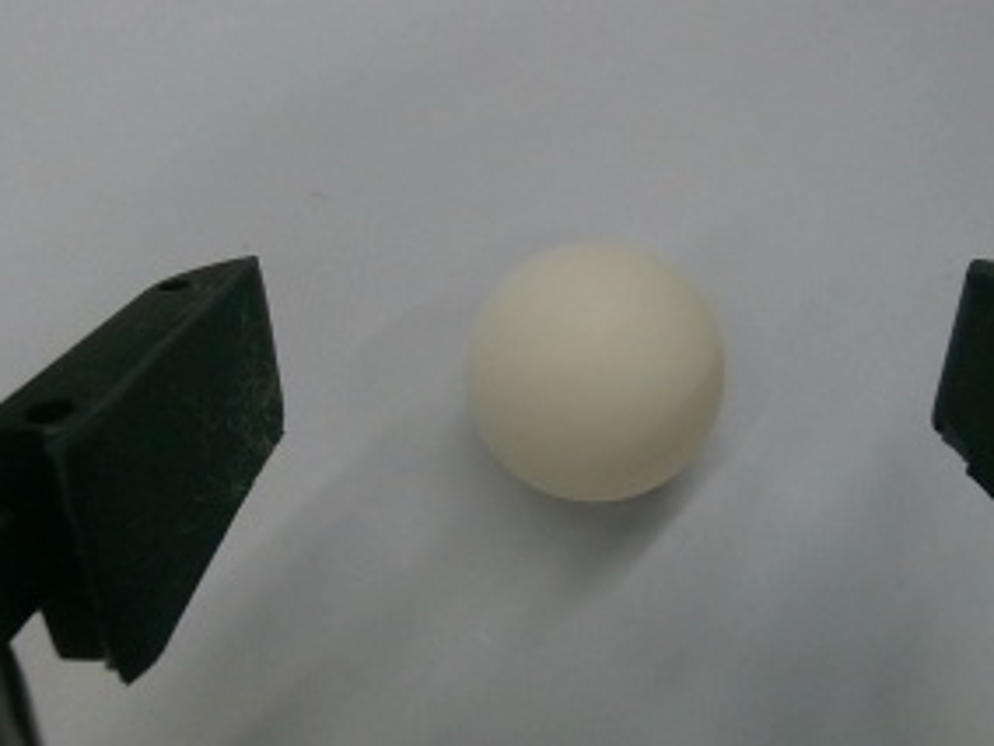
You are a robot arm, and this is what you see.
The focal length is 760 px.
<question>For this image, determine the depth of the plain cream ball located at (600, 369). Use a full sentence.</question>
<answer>Looking through the camera, the plain cream ball located at (600, 369) is about 10.0cm away.</answer>
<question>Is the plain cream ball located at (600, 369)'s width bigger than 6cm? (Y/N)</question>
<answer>N</answer>
